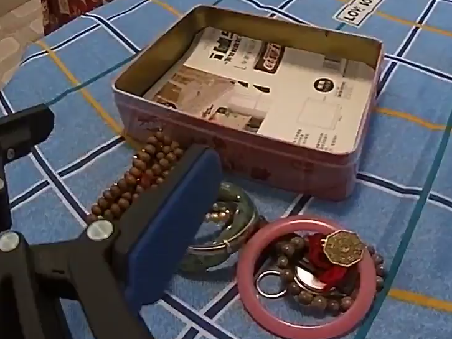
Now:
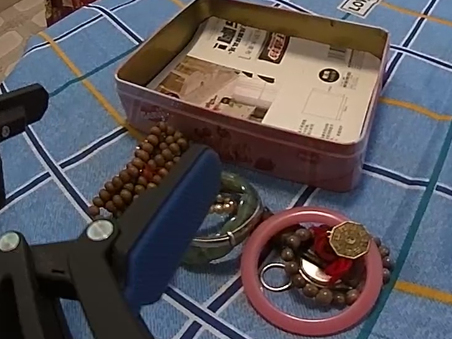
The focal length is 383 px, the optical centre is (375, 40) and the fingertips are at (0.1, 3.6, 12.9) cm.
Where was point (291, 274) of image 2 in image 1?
[286, 282]
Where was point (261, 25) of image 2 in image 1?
[256, 35]
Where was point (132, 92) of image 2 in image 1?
[129, 102]
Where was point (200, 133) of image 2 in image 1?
[197, 143]
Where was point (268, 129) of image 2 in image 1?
[263, 139]
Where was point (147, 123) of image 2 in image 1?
[145, 133]
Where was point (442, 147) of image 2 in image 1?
[435, 156]
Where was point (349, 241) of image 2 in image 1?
[343, 249]
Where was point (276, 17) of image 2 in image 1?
[271, 27]
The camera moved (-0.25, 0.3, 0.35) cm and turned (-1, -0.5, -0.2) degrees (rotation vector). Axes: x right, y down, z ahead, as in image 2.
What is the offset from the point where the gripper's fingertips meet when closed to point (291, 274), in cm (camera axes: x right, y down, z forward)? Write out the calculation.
Match in image 1: (286, 282)
Lens distortion: too large to triangulate
Estimated depth ≈ 17.4 cm
Right of the camera ≈ -4.5 cm
Down from the camera ≈ 12.6 cm
From the fingertips = (right, down, depth) − fingertips = (-4.5, 12.6, 17.4) − (0.1, 3.6, 12.9) = (-4.6, 9.0, 4.5) cm
Would closing now pinch that exact spot? no
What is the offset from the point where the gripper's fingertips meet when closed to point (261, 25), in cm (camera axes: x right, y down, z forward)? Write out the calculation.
Match in image 1: (256, 35)
Lens distortion: small
Without the rotation = (256, 35) rotated by (1, 0.5, 0.2) degrees = (260, 28)
Disparity in y = 28 − 25 = 3 px, too small to triangulate
Estimated depth ≈ 36.6 cm
Right of the camera ≈ -11.3 cm
Down from the camera ≈ -1.4 cm
From the fingertips = (right, down, depth) − fingertips = (-11.3, -1.4, 36.6) − (0.1, 3.6, 12.9) = (-11.4, -5.0, 23.7) cm
Would closing now pinch that exact spot? no
